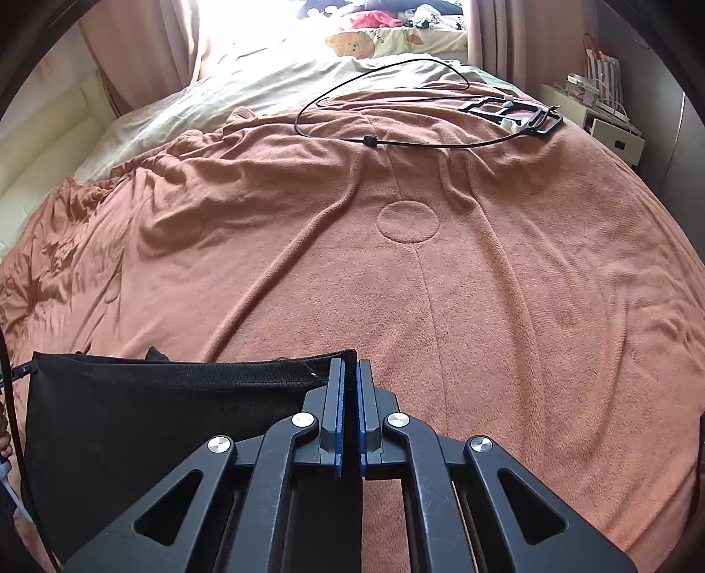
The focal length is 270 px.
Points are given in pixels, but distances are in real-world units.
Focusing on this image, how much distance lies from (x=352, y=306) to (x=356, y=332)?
0.068 feet

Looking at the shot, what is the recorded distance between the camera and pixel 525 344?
0.143m

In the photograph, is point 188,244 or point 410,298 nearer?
point 410,298

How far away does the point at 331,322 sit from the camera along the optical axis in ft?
0.608

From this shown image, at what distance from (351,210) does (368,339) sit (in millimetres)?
132

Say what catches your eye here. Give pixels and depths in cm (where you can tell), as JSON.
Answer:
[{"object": "garment", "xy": [154, 423], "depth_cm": 13.4}, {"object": "pale sheet", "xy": [247, 92], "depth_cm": 53.9}, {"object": "patterned pillow", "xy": [388, 39]}, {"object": "white bedside cabinet", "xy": [604, 128]}, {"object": "black cable", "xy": [370, 141]}]

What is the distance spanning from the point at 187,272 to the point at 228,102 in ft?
1.838

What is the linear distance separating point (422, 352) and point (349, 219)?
0.139 m

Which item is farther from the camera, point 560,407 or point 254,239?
point 254,239

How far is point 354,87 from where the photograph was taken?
536mm

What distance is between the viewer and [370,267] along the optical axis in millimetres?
206

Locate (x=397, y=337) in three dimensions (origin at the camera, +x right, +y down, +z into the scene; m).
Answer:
(0.030, 0.024, 0.169)

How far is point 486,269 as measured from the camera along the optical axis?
0.186 m

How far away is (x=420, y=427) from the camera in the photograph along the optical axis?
2.95 inches

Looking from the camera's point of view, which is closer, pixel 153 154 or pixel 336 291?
pixel 336 291

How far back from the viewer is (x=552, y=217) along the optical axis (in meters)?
0.198

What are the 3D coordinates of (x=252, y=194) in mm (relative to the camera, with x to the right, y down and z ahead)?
(-104, -114, 273)

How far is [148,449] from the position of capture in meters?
0.127
